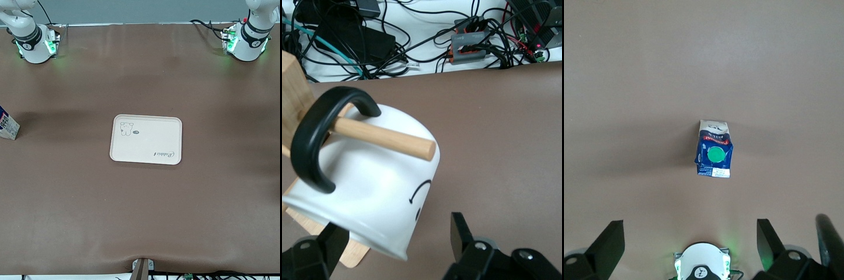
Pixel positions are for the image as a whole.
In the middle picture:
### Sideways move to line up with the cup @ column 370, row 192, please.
The left/right displacement of the cup @ column 370, row 192 relative to the tool tip is 1.5 centimetres left.

